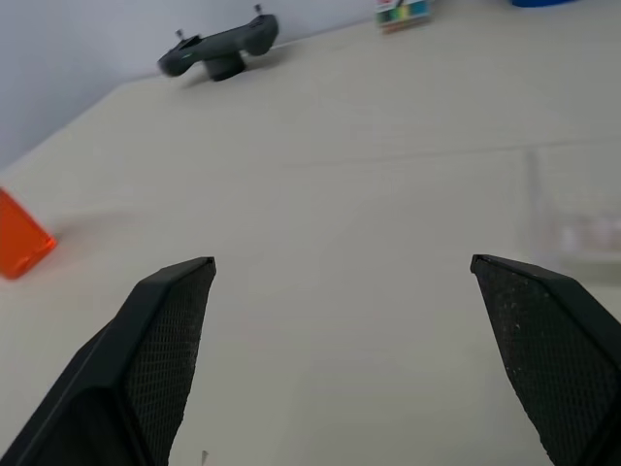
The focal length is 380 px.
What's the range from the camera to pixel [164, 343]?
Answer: 2.7 in
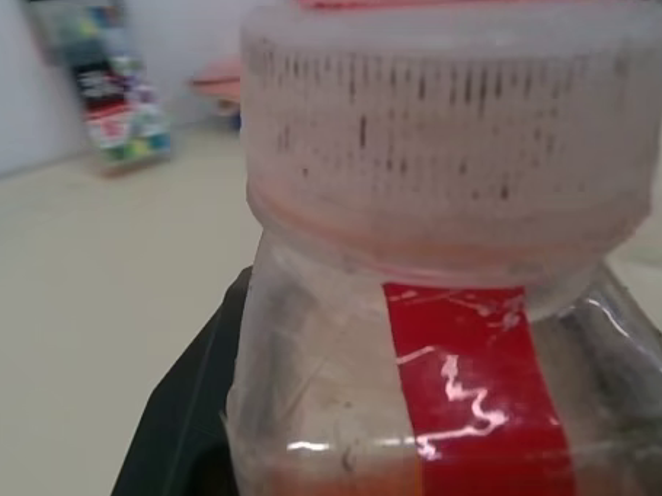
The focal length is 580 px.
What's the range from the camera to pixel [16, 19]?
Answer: 19.6 in
